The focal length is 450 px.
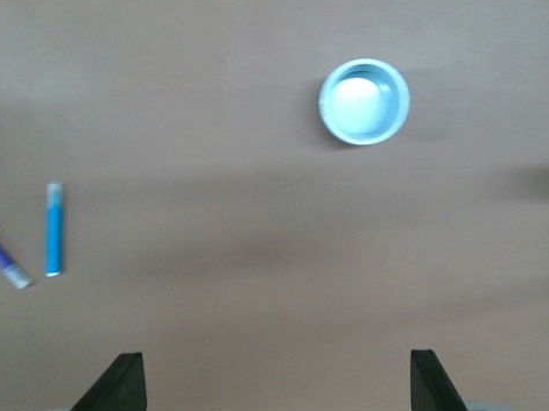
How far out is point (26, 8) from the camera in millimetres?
589

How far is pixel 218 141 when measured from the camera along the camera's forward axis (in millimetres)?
593

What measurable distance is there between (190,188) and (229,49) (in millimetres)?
186

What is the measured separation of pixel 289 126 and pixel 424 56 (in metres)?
0.188

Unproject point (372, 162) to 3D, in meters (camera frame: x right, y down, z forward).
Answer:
(0.126, -0.056, 0.572)

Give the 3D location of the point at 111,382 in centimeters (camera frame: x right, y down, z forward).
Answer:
(-4.6, 5.0, 13.2)

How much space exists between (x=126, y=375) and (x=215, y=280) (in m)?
0.498

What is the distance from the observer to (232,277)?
62.9 centimetres

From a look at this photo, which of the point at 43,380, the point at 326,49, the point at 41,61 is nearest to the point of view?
the point at 326,49

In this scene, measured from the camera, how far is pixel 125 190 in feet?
2.045

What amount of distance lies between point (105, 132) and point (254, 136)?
0.653 feet

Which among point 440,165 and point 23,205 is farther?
point 23,205

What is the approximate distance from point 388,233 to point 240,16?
0.334m

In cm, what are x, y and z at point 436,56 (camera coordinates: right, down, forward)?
(19.9, -18.4, 53.6)

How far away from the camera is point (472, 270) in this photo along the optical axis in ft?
1.916

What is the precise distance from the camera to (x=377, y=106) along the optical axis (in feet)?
1.788

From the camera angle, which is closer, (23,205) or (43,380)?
(23,205)

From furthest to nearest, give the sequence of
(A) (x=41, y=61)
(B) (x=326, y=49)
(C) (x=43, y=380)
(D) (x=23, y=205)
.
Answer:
(C) (x=43, y=380) > (D) (x=23, y=205) > (A) (x=41, y=61) > (B) (x=326, y=49)

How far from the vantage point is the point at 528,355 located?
59.7 centimetres

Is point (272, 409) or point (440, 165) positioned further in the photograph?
point (272, 409)

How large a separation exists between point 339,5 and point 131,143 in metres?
0.321

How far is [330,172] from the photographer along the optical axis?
582 millimetres

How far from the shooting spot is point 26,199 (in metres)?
0.644
